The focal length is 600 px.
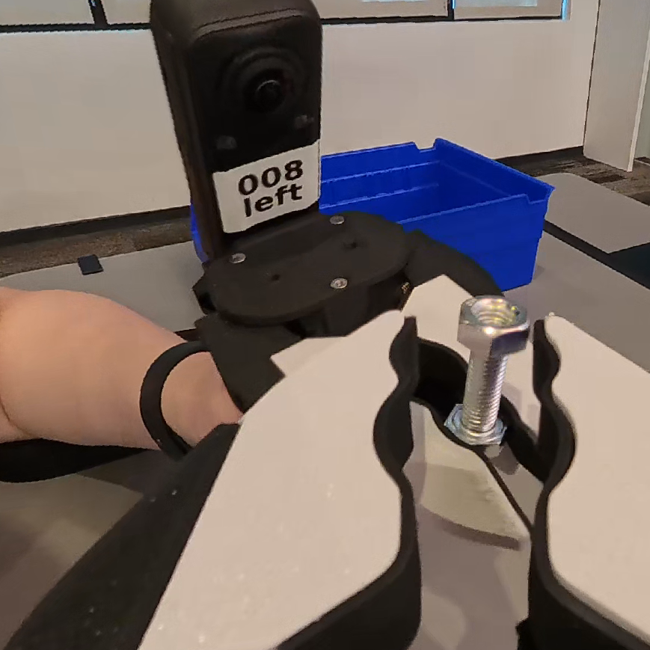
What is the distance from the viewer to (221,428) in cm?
9.9

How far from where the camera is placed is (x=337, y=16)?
2.932 metres

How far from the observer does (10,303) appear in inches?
17.75

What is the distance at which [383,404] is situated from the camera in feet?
0.317

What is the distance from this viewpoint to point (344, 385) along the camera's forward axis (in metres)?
0.103

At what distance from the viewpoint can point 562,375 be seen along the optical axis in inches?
3.82
